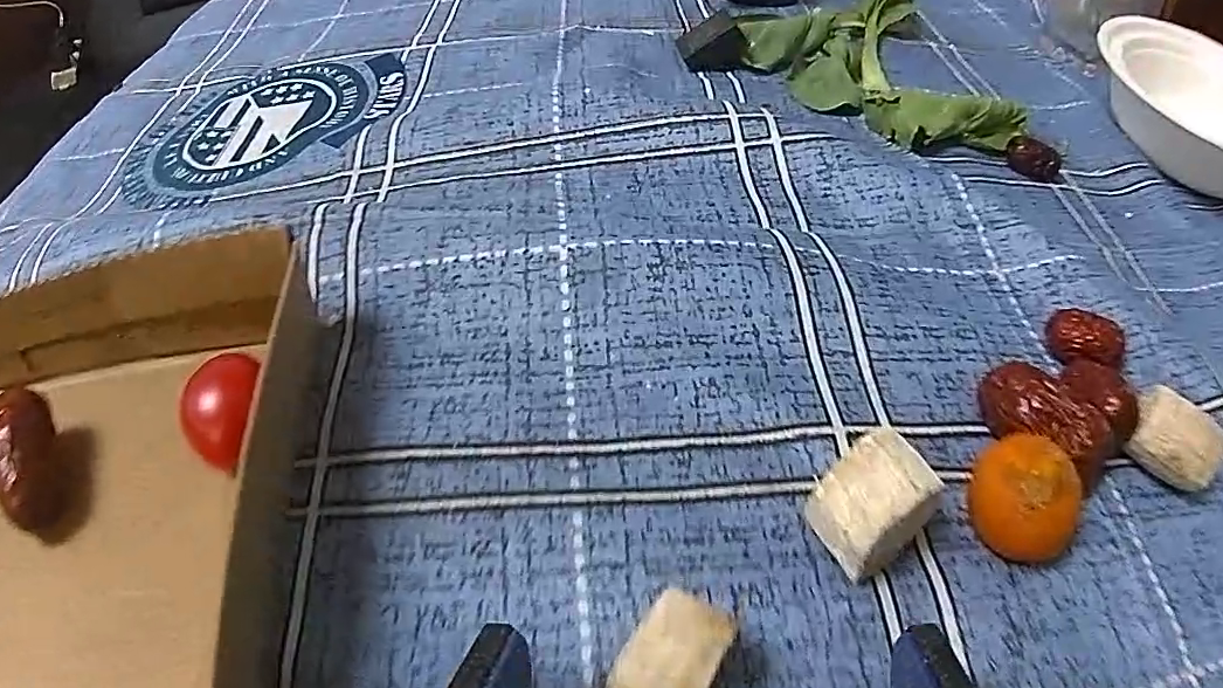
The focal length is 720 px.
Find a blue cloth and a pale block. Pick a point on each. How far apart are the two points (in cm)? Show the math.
Blue cloth: at (600, 224), depth ≈ 23.1 cm
Pale block: at (672, 674), depth ≈ 12.7 cm
Difference across the image ≈ 12.0 cm
Depth difference = 23.1 - 12.7 = 10.4 cm
Straight-line distance = √(difference across the image² + depth difference²) = √(12.0² + 10.4²) = 15.9 cm
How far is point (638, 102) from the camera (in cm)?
29.0
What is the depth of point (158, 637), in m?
0.13
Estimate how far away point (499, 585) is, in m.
0.16
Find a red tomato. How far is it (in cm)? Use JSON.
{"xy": [220, 407], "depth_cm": 14.9}
